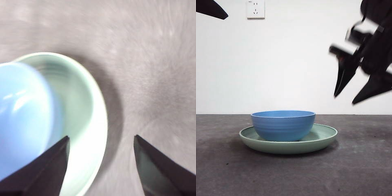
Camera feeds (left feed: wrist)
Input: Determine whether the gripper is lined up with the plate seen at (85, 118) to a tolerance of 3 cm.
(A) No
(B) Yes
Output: (A) No
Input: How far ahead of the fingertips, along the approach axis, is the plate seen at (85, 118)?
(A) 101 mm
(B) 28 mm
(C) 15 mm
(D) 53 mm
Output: (A) 101 mm
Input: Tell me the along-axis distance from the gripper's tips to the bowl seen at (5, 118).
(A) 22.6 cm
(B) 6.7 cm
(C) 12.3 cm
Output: (C) 12.3 cm
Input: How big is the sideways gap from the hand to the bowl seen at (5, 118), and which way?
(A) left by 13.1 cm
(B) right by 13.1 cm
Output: (A) left by 13.1 cm
